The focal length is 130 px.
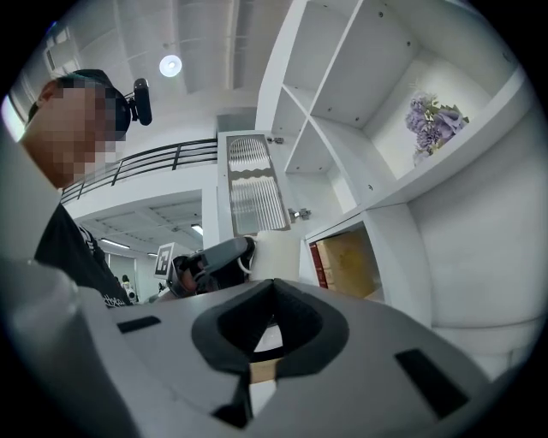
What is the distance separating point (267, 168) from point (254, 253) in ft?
1.505

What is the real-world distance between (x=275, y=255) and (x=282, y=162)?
0.518 m

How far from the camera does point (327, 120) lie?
0.328 metres

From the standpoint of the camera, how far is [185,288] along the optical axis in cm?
16.4

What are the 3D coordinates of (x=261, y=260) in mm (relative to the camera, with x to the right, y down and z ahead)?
(-20, 67, 198)

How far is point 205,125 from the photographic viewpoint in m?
2.670

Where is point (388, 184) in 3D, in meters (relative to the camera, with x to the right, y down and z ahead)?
(0.309, -0.092, 0.279)

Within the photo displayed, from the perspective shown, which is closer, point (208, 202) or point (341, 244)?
point (341, 244)

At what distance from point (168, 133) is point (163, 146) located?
714mm

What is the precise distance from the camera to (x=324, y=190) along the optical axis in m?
0.587

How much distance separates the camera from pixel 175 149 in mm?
2060

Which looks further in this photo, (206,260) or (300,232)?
(300,232)

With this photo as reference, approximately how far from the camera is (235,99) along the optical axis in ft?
7.802

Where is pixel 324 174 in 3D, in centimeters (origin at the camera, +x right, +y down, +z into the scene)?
(25.7, -22.3, 62.6)

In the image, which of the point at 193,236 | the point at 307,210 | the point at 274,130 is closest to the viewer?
the point at 307,210

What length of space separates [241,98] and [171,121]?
6.007 ft

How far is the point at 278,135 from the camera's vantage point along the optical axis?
0.670 m

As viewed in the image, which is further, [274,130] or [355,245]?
[274,130]

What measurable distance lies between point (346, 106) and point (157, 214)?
11.692 ft

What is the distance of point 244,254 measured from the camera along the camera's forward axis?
199 millimetres

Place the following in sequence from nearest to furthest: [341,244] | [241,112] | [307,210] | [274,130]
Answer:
[341,244] < [307,210] < [274,130] < [241,112]

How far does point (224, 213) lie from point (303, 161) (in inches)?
15.24

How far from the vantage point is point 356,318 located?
47mm
